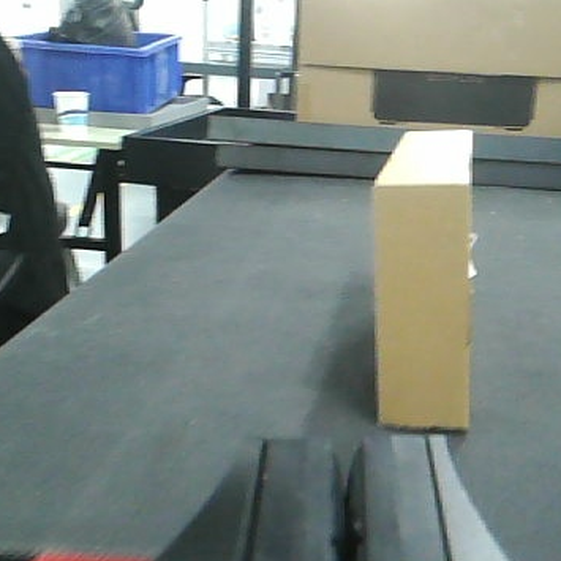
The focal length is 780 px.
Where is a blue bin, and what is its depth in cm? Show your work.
Position in the image: (125, 79)
Opposite edges: (100, 46), (100, 109)
Apparent span = 109 - 46 = 63 px
Actual span ≈ 14.3 cm
Depth = focal length × actual span / apparent span = 780 × 14.3 / 63 = 177.0 cm
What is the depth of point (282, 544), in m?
0.09
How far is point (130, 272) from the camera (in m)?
0.75
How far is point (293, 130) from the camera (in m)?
1.17
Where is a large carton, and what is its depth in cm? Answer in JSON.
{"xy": [403, 51], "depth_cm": 115.9}
